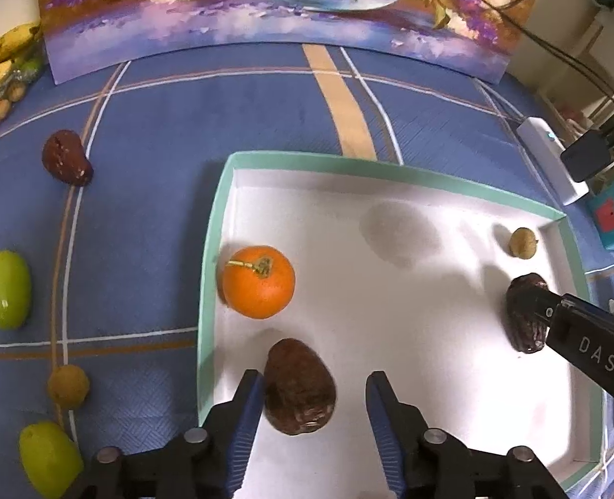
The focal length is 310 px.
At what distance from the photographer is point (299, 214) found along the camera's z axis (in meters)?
0.186

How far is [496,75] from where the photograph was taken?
13.22 inches

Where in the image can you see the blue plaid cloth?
[148,206]

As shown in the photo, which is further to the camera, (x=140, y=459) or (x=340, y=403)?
(x=340, y=403)

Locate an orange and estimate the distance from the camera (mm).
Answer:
(259, 280), 135 mm

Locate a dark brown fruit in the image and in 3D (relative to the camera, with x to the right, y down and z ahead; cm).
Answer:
(66, 157), at (-16.7, -7.3, 15.9)

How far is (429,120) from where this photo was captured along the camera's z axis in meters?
0.255

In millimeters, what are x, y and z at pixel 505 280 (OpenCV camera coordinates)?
(151, 18, 196)

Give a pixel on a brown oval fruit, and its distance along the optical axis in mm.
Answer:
(299, 384), 117 mm

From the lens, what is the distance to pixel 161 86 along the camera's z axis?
226 millimetres

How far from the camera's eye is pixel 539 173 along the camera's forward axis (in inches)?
10.91

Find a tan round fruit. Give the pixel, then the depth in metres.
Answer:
[68,386], 0.108 metres

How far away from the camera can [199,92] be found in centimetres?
22.5

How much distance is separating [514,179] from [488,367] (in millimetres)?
196

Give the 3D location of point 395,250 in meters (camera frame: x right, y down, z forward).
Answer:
(0.055, 0.000, 0.188)

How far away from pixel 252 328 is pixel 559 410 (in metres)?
0.249

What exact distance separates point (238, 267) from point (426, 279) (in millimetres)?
117

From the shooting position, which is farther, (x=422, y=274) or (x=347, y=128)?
(x=347, y=128)

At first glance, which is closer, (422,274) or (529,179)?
(422,274)

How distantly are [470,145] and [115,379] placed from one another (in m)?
0.336

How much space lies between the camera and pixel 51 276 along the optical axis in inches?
5.74

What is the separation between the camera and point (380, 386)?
0.317 ft
